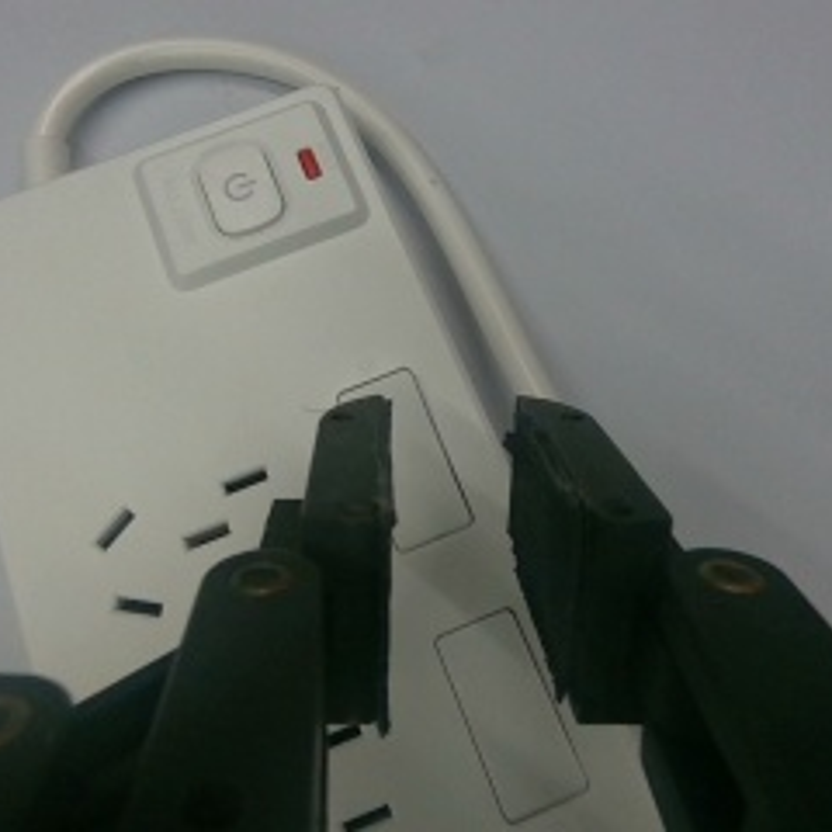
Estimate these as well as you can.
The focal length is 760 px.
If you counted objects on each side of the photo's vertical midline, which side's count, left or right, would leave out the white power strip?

right

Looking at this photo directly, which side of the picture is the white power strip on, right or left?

left

